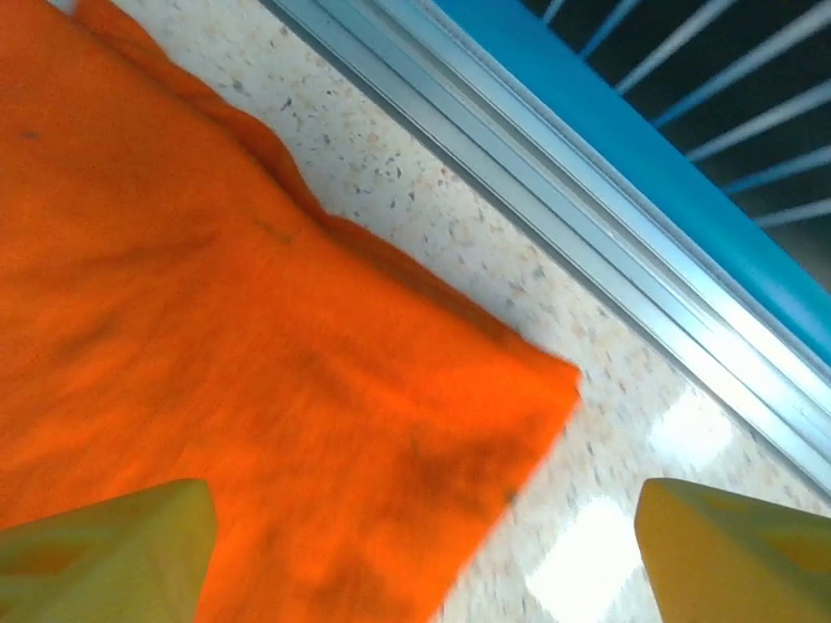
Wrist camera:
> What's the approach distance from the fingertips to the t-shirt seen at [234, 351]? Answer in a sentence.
Moving straight along its axis, the tool tip reaches the level of the t-shirt seen at [234, 351] after 6.3 cm.
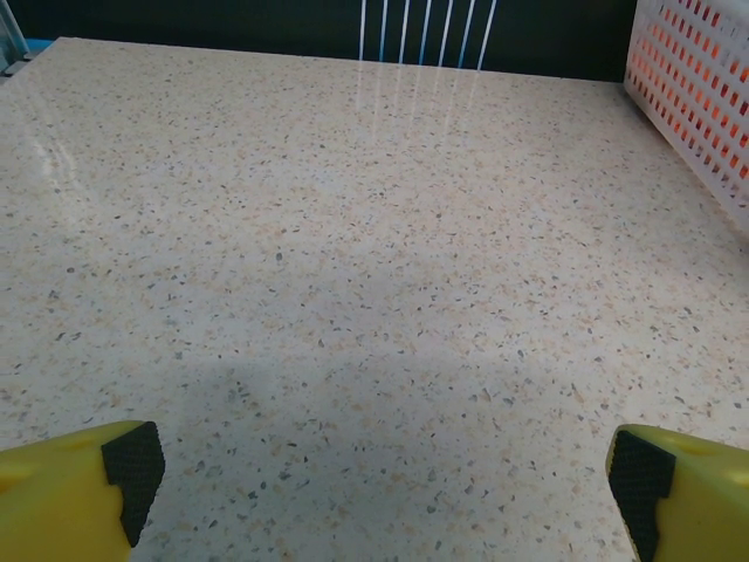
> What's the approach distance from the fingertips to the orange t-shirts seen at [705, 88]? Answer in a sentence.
Moving straight along its axis, the tool tip reaches the level of the orange t-shirts seen at [705, 88] after 25.6 cm.
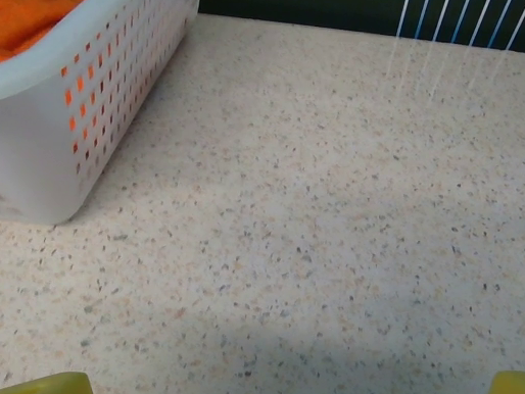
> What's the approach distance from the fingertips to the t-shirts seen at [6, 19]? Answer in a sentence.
Moving straight along its axis, the tool tip reaches the level of the t-shirts seen at [6, 19] after 21.5 cm.
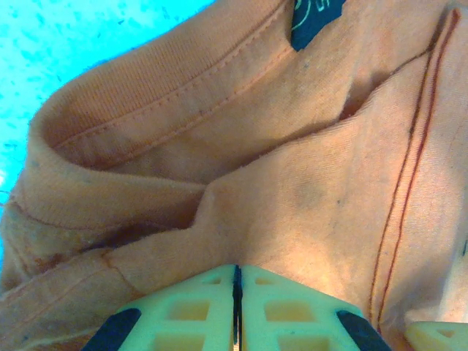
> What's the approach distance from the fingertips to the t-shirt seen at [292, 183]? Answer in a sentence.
Moving straight along its axis, the tool tip reaches the level of the t-shirt seen at [292, 183] after 1.3 cm.
